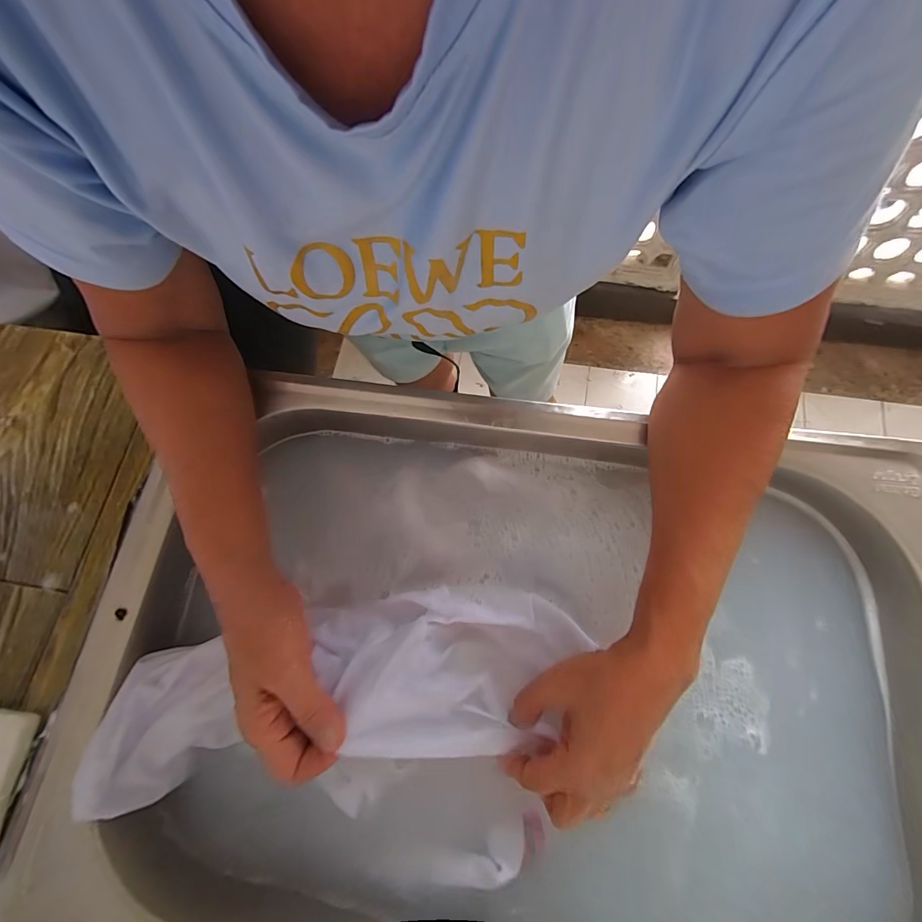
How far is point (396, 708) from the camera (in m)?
0.251
